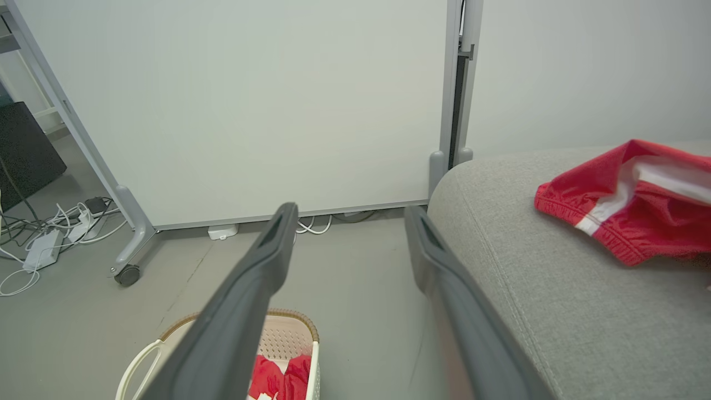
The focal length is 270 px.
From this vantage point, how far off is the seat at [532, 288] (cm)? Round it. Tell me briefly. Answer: Depth: 26cm.
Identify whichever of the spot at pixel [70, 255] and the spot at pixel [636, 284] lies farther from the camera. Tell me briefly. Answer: Looks like the spot at pixel [70, 255].
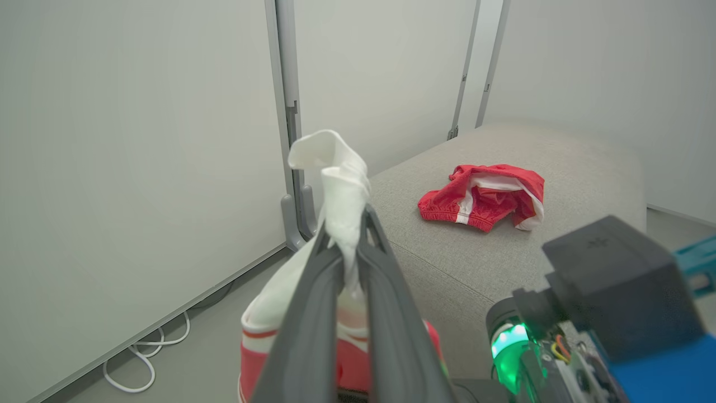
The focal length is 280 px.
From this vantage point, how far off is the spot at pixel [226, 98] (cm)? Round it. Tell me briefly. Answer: Depth: 59cm.
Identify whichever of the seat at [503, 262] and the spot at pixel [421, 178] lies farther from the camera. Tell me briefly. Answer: Looks like the spot at pixel [421, 178].
